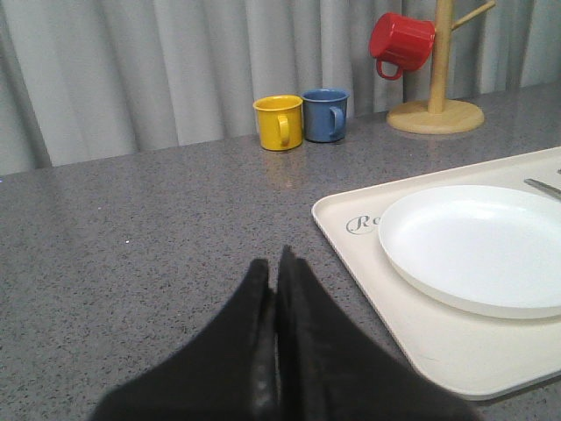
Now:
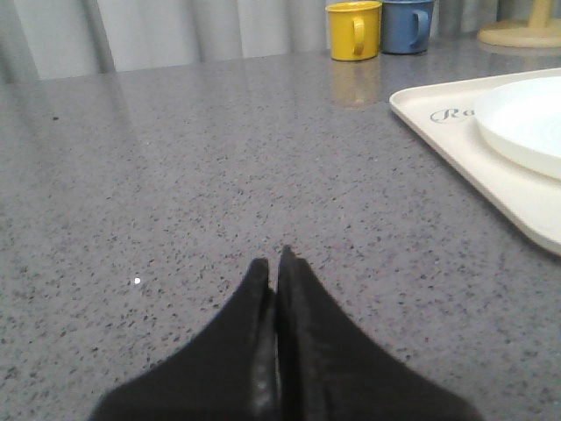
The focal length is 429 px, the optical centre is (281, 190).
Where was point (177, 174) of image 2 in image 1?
[123, 309]
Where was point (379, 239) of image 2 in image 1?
hidden
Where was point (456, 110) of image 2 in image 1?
[367, 217]
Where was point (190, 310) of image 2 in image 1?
out of view
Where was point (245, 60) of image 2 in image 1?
[181, 148]
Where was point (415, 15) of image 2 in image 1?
[332, 112]
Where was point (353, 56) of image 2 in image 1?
[281, 147]
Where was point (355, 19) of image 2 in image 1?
[280, 117]
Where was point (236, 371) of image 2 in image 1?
on the gripper
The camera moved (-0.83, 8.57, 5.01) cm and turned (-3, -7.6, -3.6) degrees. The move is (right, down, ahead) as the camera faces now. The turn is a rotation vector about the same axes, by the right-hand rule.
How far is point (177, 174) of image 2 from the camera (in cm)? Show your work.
In image 1: (123, 309)
Lens distortion: small
Corrected for the turn = (123, 309) rotated by (3, 7.6, 3.6) degrees = (180, 273)
Disparity in y = 273 − 174 = 99 px
Pixels from centre = 273 − 190 = 83 px
Depth = (focal length × move down − pixels from centre × move ahead) / disparity = (429 × 8.57 − 83 × 5.01) / 99 = (3676.53 − 415.83) / 99 = 3260.7 / 99 = 32.9 cm
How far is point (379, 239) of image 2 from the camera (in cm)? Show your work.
In image 1: hidden, so can't triangulate
Depth by eye ≈ 23.6 cm
